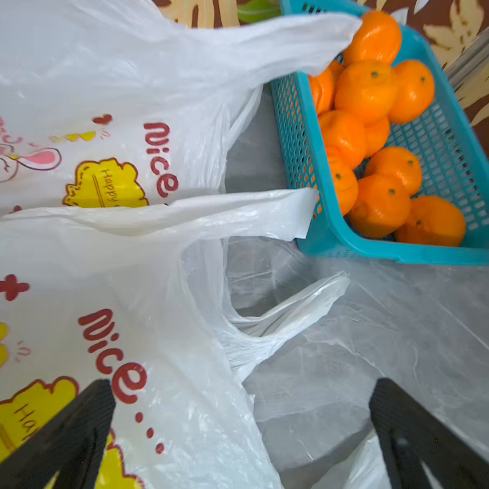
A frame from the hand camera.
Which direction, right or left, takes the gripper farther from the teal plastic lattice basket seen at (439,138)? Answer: left
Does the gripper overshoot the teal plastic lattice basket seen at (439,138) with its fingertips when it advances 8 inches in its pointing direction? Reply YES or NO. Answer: NO
